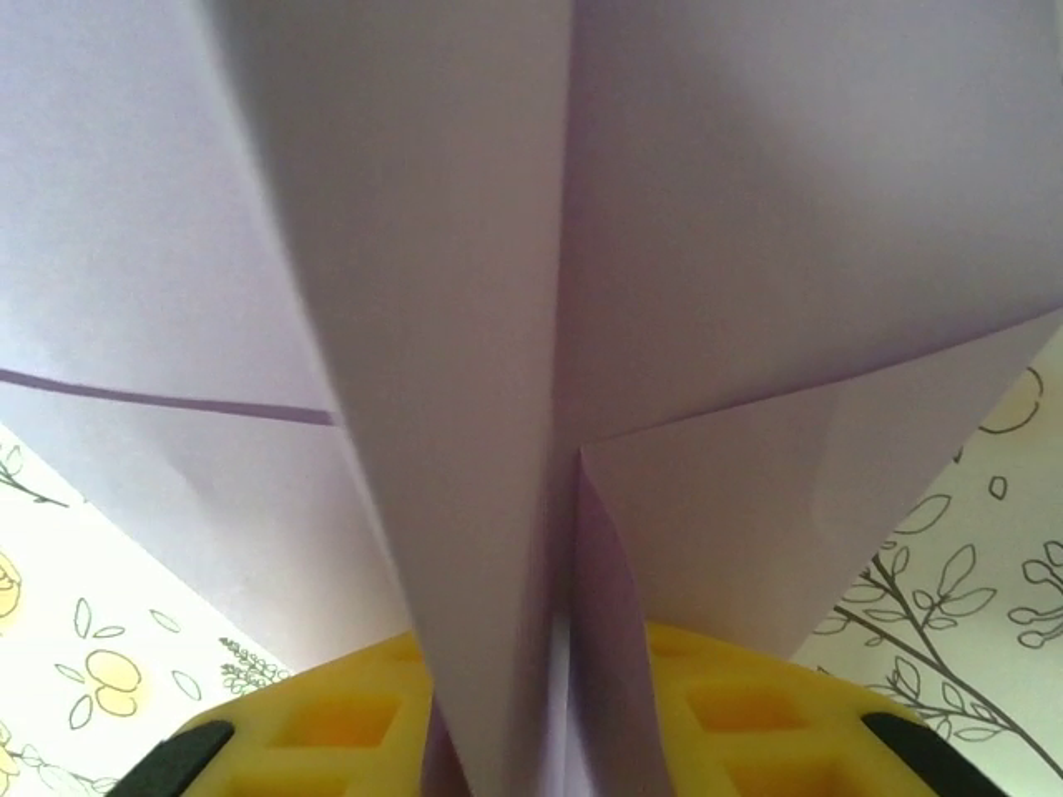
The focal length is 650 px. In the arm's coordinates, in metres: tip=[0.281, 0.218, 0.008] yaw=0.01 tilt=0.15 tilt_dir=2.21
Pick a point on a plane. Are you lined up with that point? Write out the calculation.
Plane: at (416, 249)
Where the gripper would land: (544, 645)
Gap right in the image ≈ -0.012 m
Gap up in the image ≈ 0.056 m
Image right, in the arm's axes = (cos(yaw), sin(yaw)) = (cos(0.01), sin(0.01)) = (1.000, 0.010)
Image up, in the arm's axes = (-sin(yaw), cos(yaw)) = (-0.010, 1.000)
Move = gap right × image right + gap up × image up = -0.012 × (1.000, 0.010) + 0.056 × (-0.010, 1.000) = (-0.013, 0.056) m
Goal = tip + move = (0.281, 0.218) + (-0.013, 0.056) = (0.268, 0.274) m
Length of the move = √((-0.013)² + 0.056²) = 0.057 m
Lined up (within 0.02 m)? 0.057 ≥ 0.02, so no
